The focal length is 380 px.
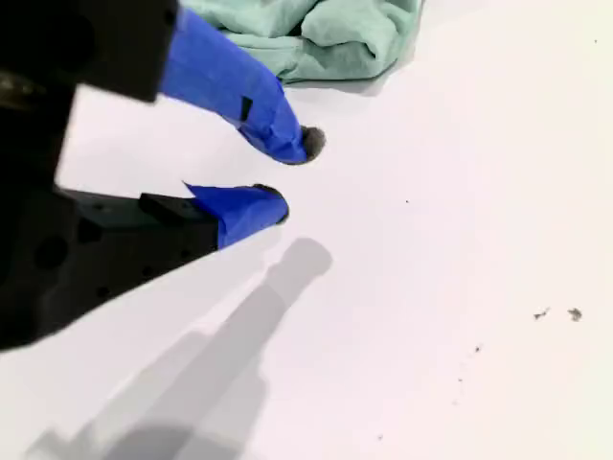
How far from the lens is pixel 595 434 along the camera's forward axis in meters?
0.072

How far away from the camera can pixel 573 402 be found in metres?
0.076
